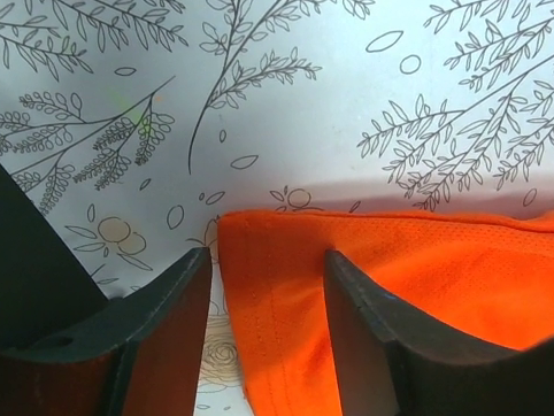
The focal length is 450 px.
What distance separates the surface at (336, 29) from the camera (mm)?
The surface at (336, 29) sits about 129 mm away.
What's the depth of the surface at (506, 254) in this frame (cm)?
Looks like 17 cm.
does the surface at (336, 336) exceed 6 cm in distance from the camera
yes
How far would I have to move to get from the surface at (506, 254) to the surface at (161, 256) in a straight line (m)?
~0.13 m
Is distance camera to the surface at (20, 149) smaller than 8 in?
yes
